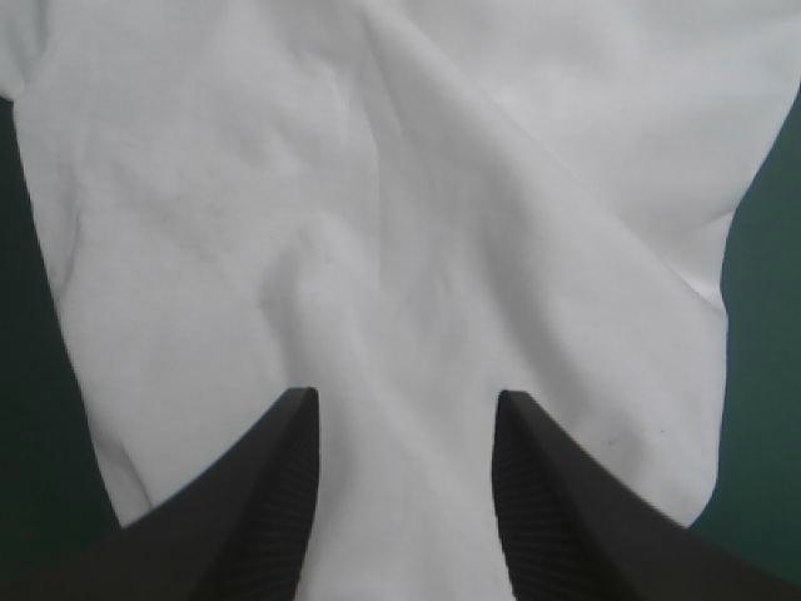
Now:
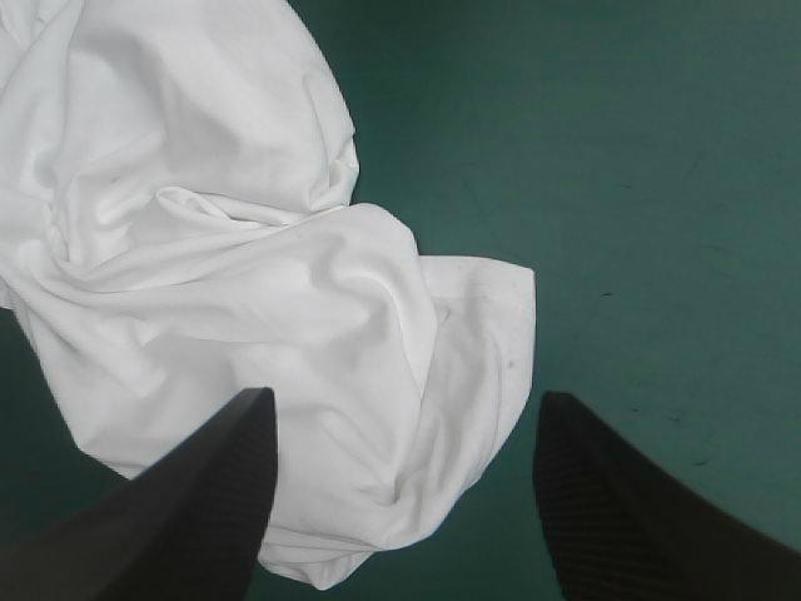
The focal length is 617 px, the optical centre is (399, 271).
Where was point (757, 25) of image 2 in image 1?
out of view
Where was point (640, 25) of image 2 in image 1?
out of view
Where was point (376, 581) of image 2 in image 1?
out of view
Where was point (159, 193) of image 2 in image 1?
out of view
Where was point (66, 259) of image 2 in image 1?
out of view
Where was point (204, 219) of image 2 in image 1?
out of view
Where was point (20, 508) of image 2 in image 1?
out of view
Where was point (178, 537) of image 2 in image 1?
on the gripper
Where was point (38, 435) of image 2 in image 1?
out of view
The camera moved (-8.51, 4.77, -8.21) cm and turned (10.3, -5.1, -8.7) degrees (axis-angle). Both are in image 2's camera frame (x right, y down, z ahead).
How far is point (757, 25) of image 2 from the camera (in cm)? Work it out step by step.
Same point in image 1: out of view, so can't triangulate
Depth by eye ≈ 30.8 cm
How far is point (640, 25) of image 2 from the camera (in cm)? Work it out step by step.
Same point in image 1: out of view, so can't triangulate
Depth by eye ≈ 31.5 cm
